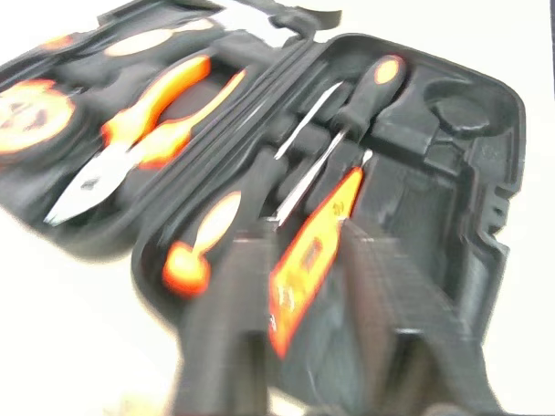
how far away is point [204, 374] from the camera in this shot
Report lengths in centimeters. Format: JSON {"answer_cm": 6.7}
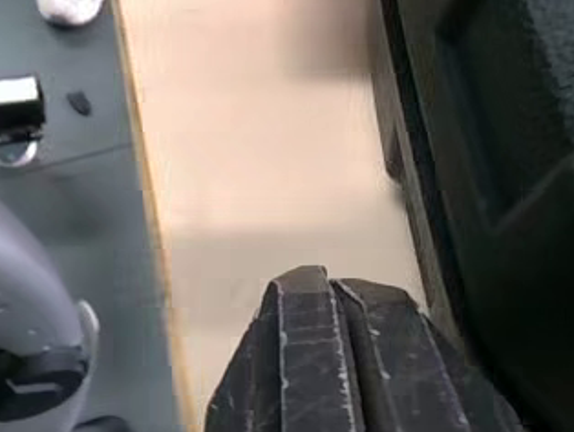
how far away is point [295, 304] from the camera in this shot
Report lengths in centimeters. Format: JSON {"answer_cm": 7.9}
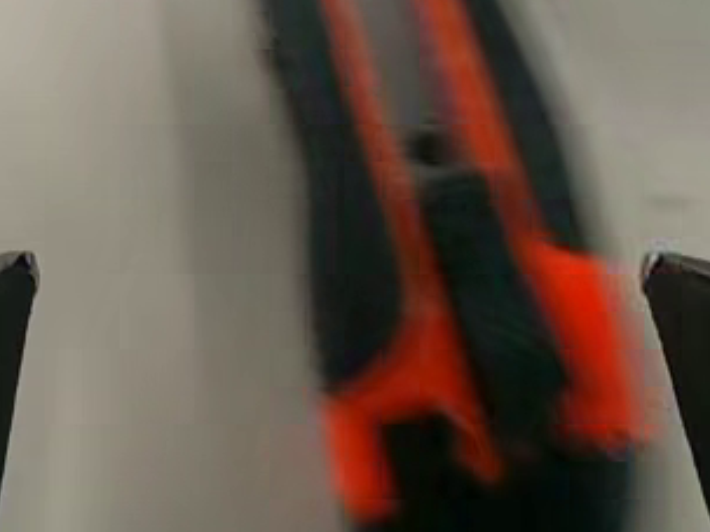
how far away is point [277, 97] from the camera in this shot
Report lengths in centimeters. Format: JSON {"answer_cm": 12.1}
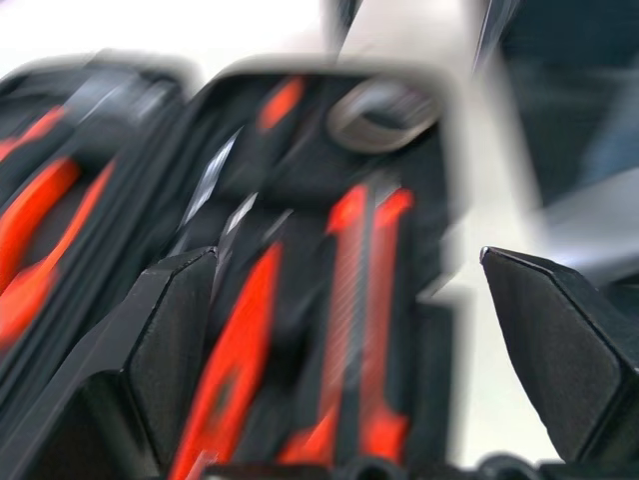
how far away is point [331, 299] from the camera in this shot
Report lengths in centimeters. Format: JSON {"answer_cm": 15.2}
